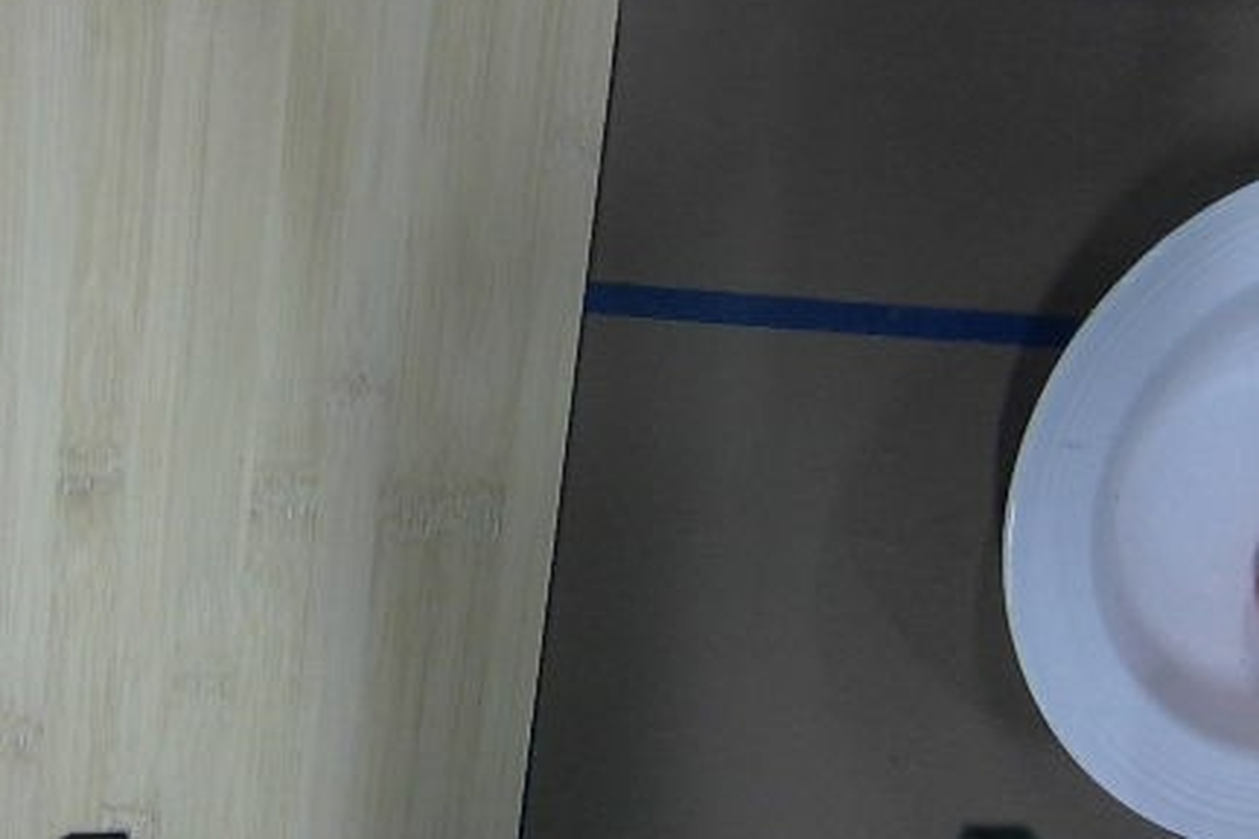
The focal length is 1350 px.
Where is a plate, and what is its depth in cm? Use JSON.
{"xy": [1187, 438], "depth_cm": 42.0}
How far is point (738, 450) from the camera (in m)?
0.421
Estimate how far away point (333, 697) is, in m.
0.414
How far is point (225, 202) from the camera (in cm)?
38.7
